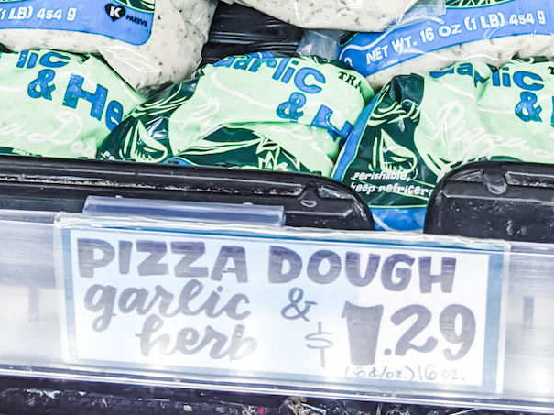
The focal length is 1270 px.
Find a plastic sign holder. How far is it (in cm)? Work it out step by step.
Position in the image: (278, 305)
Edges: (62, 287), (498, 323)
Size in pixels = √((498 − 62)² + (323 − 287)²) = 437 px
Actual size ≈ 14.9 cm
Depth = focal length × actual size / size in pixels = 1270 × 14.9 / 437 = 43.3 cm
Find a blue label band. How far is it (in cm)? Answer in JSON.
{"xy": [472, 29], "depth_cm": 59.2}
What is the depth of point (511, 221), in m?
0.442
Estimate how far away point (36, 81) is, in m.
0.579
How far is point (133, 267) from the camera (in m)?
0.434
